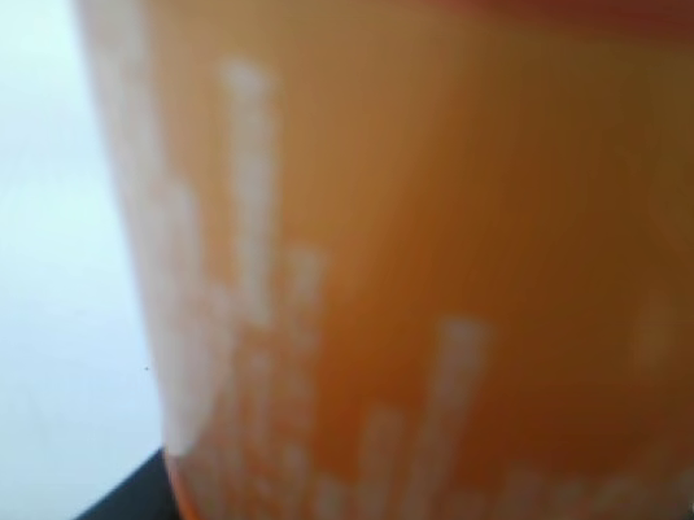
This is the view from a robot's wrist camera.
[INFO] the point at (13, 306) z-depth: 8.1 inches.
[INFO] camera depth of the point at (113, 315): 8.3 inches.
[INFO] the point at (14, 263) range from camera: 8.6 inches.
[INFO] range to the point at (4, 476): 6.7 inches.
